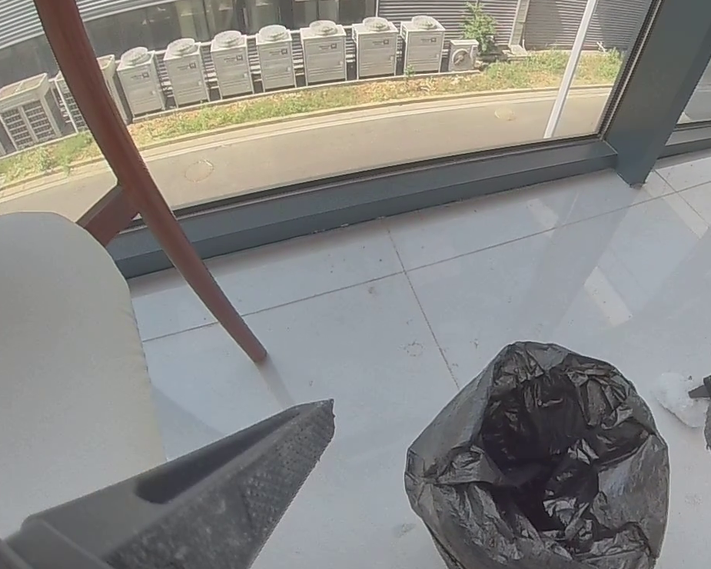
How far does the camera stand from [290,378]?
26.09 inches

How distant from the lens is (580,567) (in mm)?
261

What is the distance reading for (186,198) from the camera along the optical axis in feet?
2.60

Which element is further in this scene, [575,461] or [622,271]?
[622,271]

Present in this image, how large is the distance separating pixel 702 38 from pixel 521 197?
0.55 m

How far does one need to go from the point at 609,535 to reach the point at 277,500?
0.34 metres

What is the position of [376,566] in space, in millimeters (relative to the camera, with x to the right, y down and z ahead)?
(1, 376, 502)

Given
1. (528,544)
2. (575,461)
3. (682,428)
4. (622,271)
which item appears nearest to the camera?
(528,544)

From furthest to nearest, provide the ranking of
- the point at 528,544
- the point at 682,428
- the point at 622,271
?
the point at 622,271
the point at 682,428
the point at 528,544

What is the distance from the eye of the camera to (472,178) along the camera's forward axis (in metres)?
0.81

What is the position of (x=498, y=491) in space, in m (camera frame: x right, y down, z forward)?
(0.116, 0.194, 0.337)

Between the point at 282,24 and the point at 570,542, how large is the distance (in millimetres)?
747

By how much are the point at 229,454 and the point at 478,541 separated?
301 mm

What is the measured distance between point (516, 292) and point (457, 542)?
507 mm

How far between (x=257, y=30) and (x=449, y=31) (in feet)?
1.08

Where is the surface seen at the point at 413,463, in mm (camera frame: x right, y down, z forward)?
(46, 168, 369)

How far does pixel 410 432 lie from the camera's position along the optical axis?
0.60 m

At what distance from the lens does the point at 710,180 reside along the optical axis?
85.6 cm

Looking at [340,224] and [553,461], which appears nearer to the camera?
[553,461]

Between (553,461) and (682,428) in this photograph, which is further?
(682,428)

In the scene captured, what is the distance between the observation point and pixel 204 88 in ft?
2.06

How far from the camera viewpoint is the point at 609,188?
85.5 cm

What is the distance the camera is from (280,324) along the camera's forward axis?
2.357 feet
